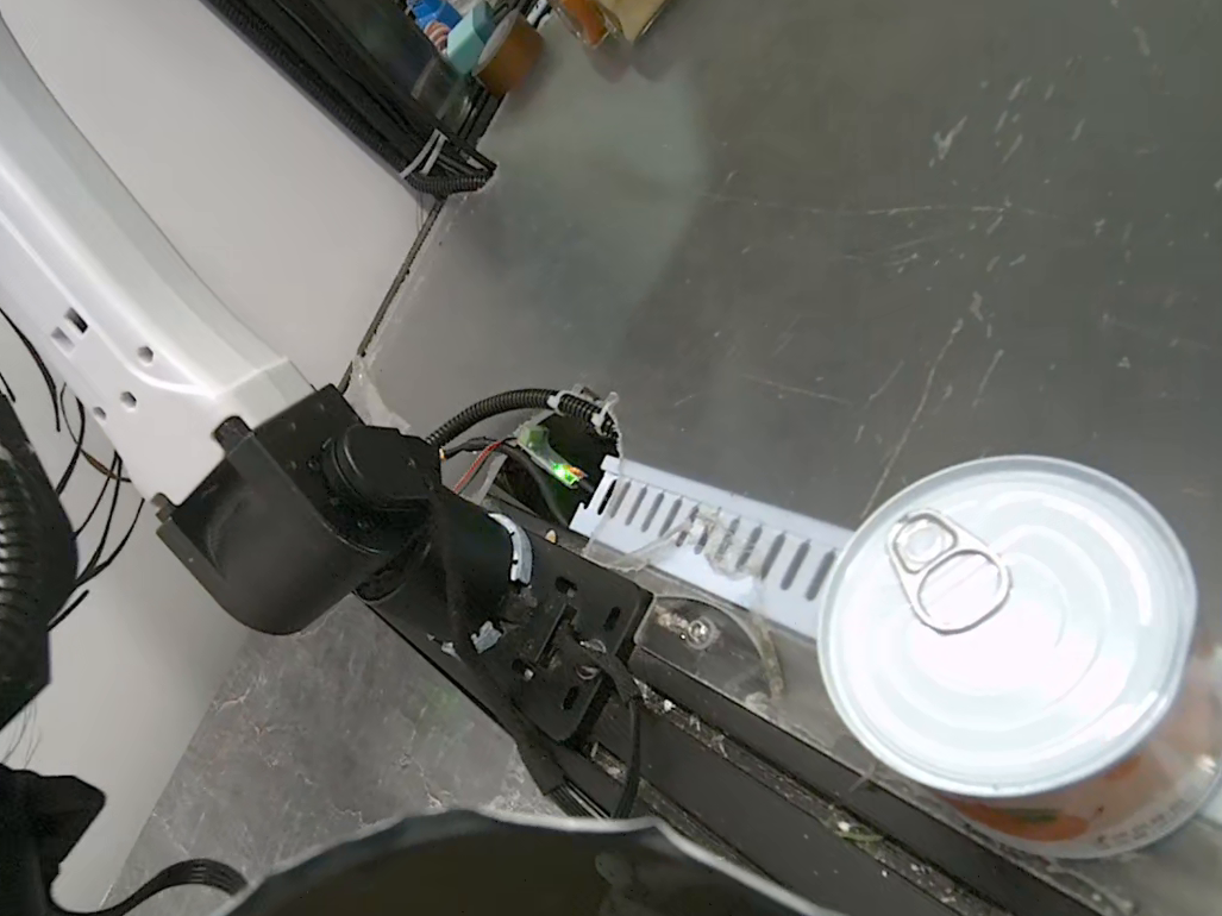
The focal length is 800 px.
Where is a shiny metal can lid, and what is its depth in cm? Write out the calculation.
Position in the image: (1014, 603)
Edge pixels: (1007, 457), (1007, 796)
Apparent size = 796 - 457 = 339 px
Physical size ~ 7.4 cm
Depth = focal length * physical size / apparent size = 800 * 7.4 / 339 = 17.5 cm
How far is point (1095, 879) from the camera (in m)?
0.200
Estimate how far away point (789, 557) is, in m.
0.297
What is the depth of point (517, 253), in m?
0.534
